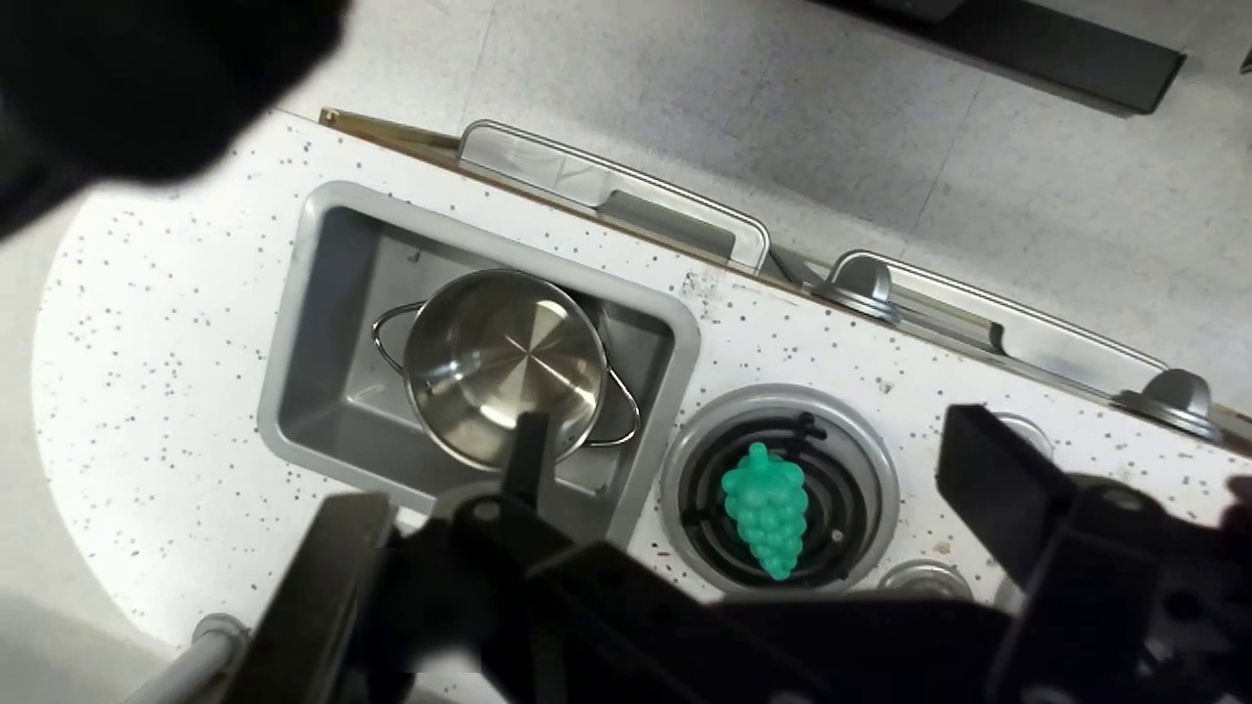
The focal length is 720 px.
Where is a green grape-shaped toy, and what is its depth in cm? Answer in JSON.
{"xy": [768, 509], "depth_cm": 39.9}
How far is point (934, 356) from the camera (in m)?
0.416
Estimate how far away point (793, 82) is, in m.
0.955
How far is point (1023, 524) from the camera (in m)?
0.125
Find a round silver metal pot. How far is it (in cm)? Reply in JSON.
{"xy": [494, 363], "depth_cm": 48.9}
